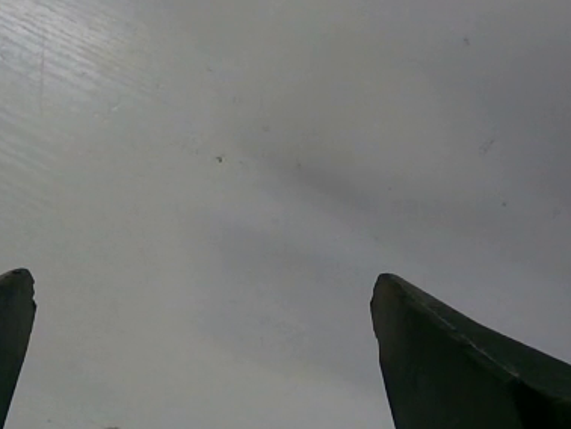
- Length of the straight line joining the spot at pixel x=559, y=70 and the spot at pixel x=133, y=385? [mm] Format: JSON
- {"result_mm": 219}
- Between the spot at pixel x=278, y=233 and the spot at pixel x=2, y=336, which is further from where the shot was taken? Format: JSON
- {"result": "spot at pixel x=278, y=233"}
- Looking at this photo, what's the depth of the spot at pixel x=114, y=24? [mm] Format: JSON
- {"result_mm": 205}
- How far into the scene is the spot at pixel x=559, y=70, counting from the camera? [mm] Format: JSON
- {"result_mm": 205}
- For my depth test, please say which of the spot at pixel x=133, y=385 and the spot at pixel x=286, y=120 is the farther object. Format: JSON
- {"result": "spot at pixel x=133, y=385"}
- How far into the scene is the spot at pixel x=71, y=5, counting from the camera? [mm] Format: JSON
- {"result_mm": 203}
